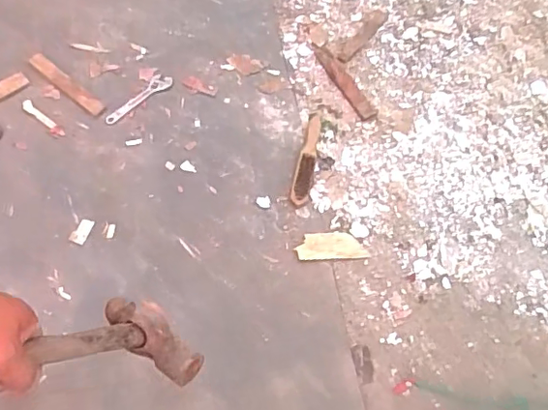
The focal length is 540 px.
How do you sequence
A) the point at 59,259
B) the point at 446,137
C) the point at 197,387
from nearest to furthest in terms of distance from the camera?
the point at 197,387 → the point at 59,259 → the point at 446,137

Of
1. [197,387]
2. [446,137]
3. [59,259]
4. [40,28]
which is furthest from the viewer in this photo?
[40,28]

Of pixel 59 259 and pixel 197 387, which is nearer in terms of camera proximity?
pixel 197 387

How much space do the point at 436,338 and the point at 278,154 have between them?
52.7 centimetres

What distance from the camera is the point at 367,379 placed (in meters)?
1.050

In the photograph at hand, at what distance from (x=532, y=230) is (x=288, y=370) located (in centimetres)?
62.1

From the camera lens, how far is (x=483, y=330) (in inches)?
43.12

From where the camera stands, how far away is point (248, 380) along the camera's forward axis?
40.24 inches

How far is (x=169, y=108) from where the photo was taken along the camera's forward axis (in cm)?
131.6

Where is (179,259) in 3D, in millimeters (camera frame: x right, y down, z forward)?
(-199, 115, 1144)

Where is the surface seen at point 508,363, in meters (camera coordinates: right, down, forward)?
(0.461, 0.311, 1.065)

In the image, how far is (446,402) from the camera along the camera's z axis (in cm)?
102.1

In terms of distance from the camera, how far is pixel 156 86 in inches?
52.70

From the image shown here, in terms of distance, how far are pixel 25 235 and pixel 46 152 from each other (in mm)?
216

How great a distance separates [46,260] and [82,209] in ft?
0.438

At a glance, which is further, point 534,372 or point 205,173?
point 205,173

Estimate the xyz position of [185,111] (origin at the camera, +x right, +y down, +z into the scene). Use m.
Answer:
(-0.215, -0.227, 1.316)

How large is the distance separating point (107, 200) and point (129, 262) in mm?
162

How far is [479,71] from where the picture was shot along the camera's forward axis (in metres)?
1.376

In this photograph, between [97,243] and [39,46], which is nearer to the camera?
[97,243]

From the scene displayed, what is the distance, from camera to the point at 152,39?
4.624 ft

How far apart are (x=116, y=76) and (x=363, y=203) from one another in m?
0.687

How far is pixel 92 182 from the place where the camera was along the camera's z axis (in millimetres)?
1234
